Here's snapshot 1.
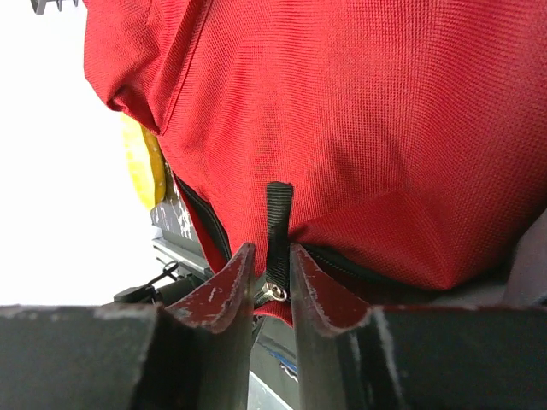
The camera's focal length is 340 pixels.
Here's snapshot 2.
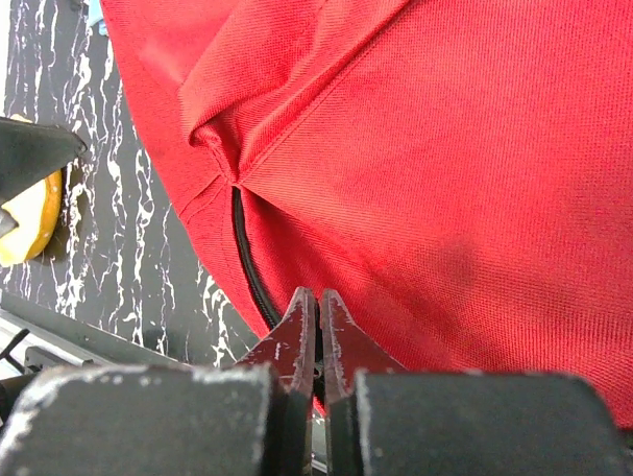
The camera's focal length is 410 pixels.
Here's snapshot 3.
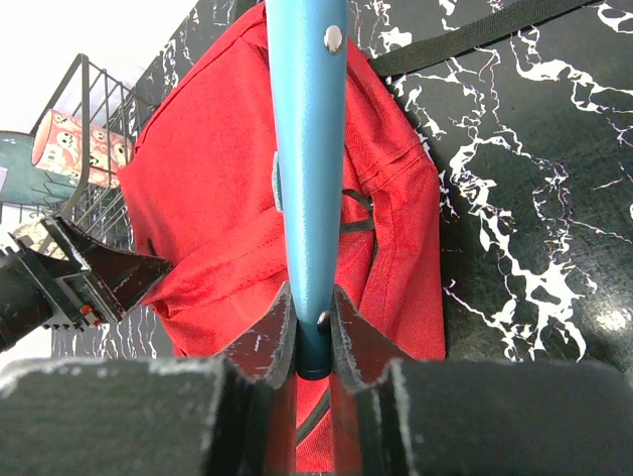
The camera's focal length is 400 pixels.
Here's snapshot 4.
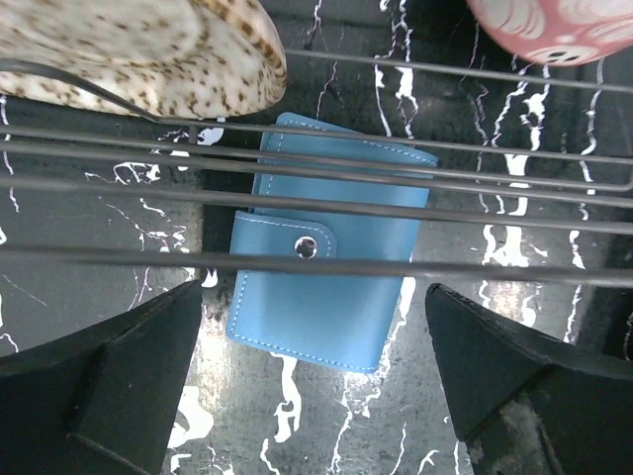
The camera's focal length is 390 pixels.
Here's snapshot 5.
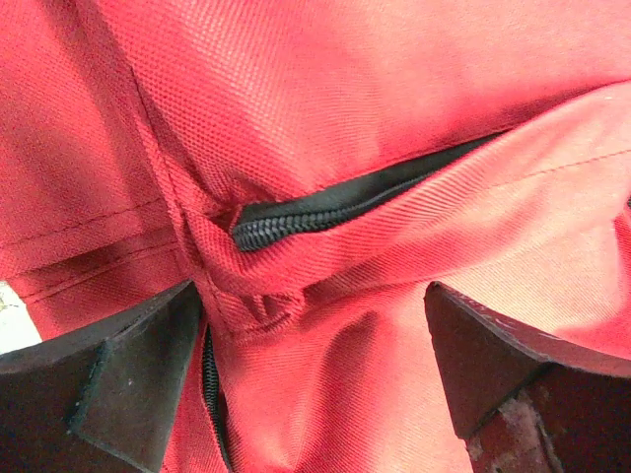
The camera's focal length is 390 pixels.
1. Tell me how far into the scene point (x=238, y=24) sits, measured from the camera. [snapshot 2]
17.5 cm
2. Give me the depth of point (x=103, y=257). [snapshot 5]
13.6 cm
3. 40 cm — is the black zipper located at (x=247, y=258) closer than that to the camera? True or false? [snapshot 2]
true
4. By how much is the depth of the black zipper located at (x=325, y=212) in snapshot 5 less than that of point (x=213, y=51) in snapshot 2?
5.8 cm
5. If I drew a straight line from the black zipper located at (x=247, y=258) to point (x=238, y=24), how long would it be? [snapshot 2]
10.4 cm
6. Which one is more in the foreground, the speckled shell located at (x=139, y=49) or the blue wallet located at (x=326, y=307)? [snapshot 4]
the speckled shell
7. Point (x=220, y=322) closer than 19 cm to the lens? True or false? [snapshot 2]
false
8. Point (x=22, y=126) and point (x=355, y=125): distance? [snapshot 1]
73.1 cm
